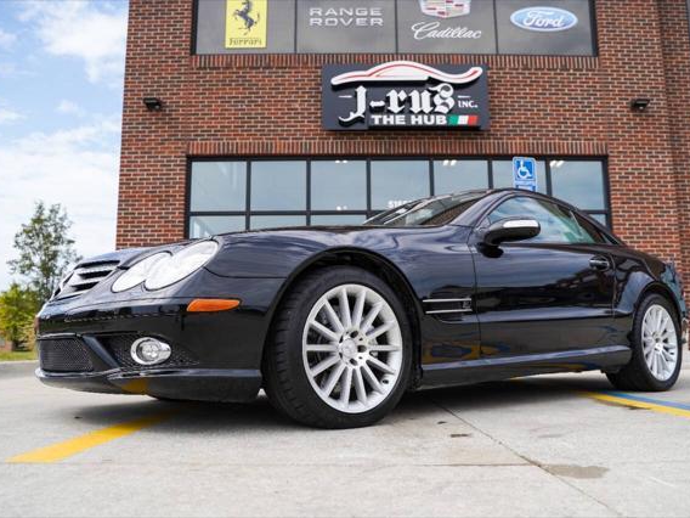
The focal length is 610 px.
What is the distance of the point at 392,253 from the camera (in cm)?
293

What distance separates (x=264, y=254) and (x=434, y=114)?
24.7 feet

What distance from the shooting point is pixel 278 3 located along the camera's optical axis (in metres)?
10.3

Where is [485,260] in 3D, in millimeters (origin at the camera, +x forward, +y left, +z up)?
(3227, -747, -10)

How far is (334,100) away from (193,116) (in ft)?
7.58

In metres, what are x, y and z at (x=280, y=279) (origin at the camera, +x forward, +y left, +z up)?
(2.62, 0.28, -0.09)

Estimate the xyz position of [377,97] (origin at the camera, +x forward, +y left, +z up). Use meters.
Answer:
(9.63, -0.51, 2.55)

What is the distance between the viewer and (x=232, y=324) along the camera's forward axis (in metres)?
2.54

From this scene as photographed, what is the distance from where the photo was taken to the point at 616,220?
32.4ft

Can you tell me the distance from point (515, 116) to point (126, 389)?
8775 mm

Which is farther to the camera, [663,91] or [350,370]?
[663,91]

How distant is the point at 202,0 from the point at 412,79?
155 inches

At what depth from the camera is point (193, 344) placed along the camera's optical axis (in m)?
2.52

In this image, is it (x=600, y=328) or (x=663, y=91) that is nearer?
(x=600, y=328)

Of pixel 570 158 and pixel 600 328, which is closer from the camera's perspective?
pixel 600 328

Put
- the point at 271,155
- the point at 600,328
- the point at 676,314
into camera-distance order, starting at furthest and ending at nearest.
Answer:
the point at 271,155 > the point at 676,314 > the point at 600,328

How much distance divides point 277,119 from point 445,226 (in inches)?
280

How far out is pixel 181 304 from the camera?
2513mm

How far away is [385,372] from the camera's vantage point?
283 cm

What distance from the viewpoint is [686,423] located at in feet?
9.04

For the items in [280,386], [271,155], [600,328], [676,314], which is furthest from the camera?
[271,155]

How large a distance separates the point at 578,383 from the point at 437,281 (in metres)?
2.39

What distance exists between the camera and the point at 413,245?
9.95 feet
